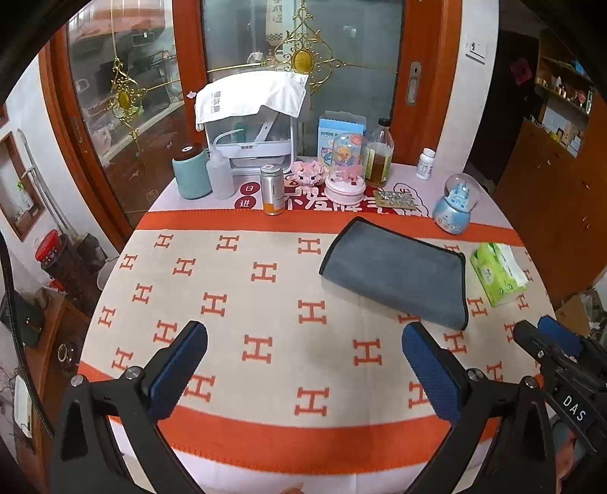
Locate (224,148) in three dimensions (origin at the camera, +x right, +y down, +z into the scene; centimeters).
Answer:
(-21.2, -29.7, 56.1)

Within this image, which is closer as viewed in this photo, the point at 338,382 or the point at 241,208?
the point at 338,382

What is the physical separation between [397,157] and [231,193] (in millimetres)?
592

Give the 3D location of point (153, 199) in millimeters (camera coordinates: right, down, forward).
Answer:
(-738, -289, 968)

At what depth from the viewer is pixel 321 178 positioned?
0.58m

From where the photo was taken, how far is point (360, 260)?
439mm

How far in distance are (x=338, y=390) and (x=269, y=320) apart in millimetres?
158

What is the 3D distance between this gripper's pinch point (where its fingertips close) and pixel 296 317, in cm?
25.8

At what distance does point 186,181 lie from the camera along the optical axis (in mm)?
543

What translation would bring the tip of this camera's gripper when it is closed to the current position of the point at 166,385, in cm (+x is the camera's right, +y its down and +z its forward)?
(-5.2, 1.5, -6.1)

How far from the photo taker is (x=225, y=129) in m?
0.54

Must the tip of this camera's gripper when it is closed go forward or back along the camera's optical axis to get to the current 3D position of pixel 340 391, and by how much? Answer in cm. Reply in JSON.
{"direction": "forward", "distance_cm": 17.0}

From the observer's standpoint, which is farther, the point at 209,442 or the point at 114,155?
the point at 114,155

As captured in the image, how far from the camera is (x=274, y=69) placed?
0.53m

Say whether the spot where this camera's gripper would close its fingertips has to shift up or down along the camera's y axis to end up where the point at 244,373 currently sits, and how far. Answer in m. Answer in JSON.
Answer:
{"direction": "down", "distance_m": 0.141}

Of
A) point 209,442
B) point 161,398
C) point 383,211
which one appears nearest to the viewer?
point 161,398

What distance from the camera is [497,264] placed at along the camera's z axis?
14.49 inches

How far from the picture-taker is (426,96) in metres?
0.55

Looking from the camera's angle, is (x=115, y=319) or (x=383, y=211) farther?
(x=383, y=211)

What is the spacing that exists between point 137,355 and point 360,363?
38.5cm

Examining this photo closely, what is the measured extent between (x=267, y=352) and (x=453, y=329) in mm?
333

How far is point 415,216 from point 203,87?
74.1 centimetres

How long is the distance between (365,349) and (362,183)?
400mm

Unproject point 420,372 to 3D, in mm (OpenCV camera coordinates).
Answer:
(54, 53, 89)

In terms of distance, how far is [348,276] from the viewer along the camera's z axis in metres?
0.40

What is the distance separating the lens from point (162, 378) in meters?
0.07

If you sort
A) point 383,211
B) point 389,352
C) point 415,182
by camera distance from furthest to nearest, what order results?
point 415,182 > point 383,211 > point 389,352
